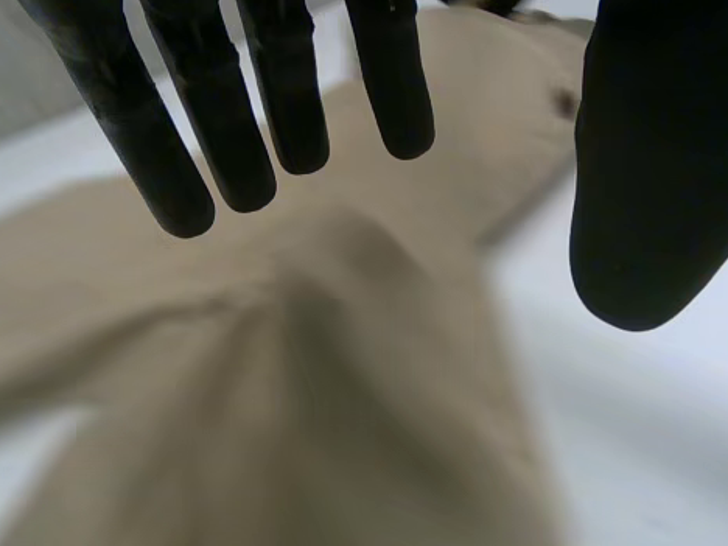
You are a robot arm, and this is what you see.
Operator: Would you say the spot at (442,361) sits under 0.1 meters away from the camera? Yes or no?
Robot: no
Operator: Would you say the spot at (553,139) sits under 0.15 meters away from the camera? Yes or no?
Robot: no
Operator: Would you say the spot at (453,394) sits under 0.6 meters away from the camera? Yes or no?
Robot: yes
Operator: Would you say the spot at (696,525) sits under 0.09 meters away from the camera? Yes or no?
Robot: no
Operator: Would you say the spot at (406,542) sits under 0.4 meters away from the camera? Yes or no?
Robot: yes
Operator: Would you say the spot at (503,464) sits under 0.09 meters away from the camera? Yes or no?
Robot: no
